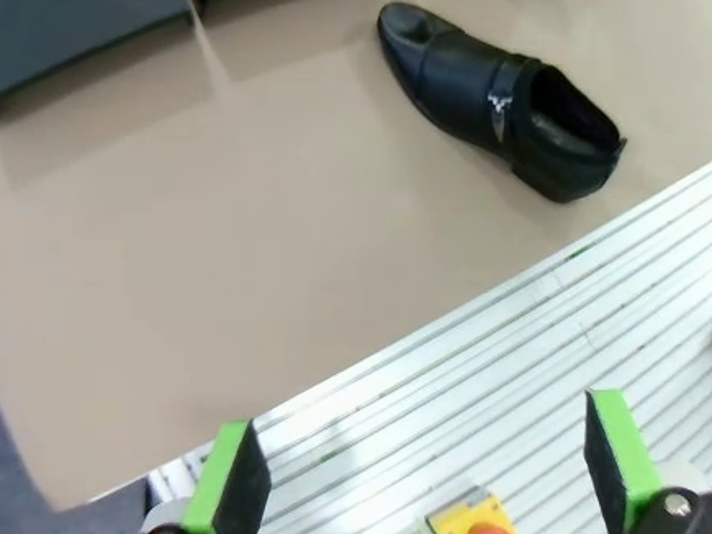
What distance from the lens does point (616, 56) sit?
0.627m

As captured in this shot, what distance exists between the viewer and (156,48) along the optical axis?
542 millimetres

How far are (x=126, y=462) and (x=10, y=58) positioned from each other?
0.366 meters

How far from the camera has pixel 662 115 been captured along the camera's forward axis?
2.036 feet

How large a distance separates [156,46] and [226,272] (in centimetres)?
23.9

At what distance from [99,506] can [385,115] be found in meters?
1.218

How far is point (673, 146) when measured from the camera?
61.5 centimetres

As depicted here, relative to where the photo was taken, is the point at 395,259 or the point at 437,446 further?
the point at 437,446

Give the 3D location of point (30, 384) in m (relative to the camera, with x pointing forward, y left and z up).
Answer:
(0.468, 0.290, -0.104)

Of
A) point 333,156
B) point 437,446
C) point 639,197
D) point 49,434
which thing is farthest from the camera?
point 437,446

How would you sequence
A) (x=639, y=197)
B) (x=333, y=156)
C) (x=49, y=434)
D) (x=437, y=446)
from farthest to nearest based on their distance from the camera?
(x=437, y=446) → (x=639, y=197) → (x=333, y=156) → (x=49, y=434)

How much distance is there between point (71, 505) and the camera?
45.4 centimetres

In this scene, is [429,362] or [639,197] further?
[429,362]

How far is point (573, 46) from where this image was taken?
2.030 ft

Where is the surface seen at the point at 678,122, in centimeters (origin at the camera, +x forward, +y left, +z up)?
(62.4, -38.3, 17.3)

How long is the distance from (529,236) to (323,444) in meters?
0.311

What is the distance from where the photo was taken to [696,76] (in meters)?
0.645

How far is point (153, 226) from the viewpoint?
20.11 inches

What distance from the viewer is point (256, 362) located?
503mm

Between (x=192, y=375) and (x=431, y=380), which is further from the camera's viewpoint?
(x=431, y=380)

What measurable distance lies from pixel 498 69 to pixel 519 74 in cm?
2.4

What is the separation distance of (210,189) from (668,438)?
0.640 m

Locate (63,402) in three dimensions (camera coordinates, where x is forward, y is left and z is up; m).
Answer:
(0.470, 0.258, -0.118)
